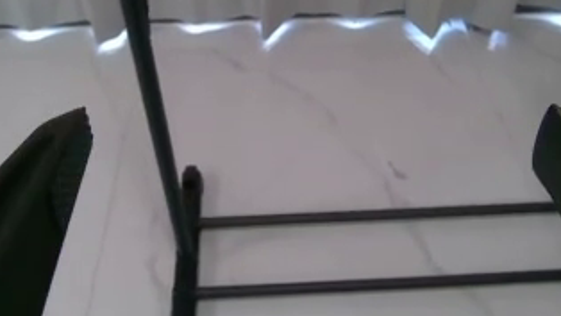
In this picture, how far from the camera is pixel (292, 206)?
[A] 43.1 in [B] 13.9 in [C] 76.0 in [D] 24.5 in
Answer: [A] 43.1 in
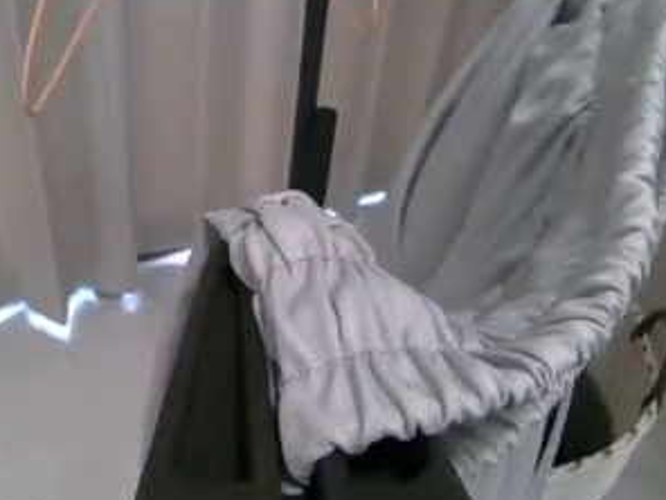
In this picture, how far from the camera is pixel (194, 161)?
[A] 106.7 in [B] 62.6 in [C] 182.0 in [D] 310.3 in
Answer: [B] 62.6 in
